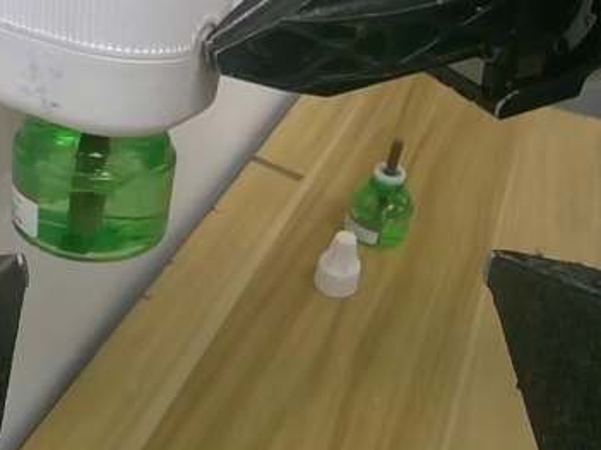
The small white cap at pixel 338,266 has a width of 2.6 cm.
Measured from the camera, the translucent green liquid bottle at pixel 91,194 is 16.8 cm away.
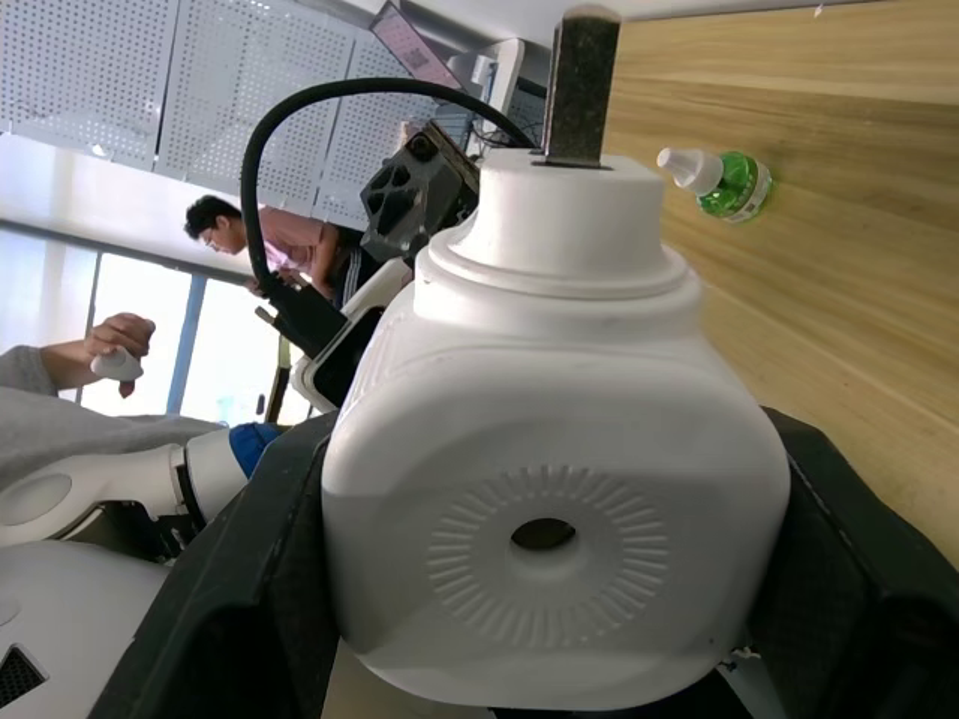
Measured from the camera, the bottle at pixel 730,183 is 38.5 cm away.
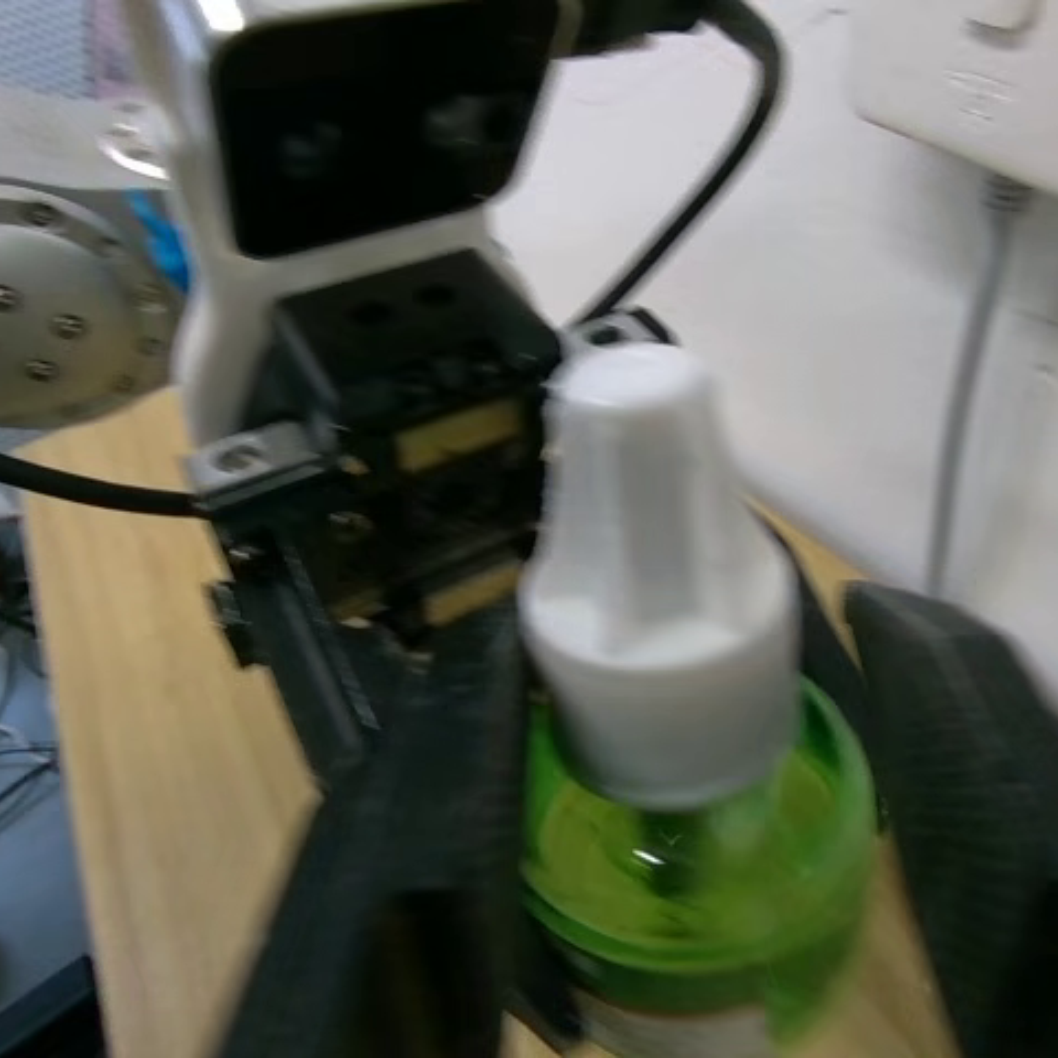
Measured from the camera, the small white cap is 7.5 cm away.
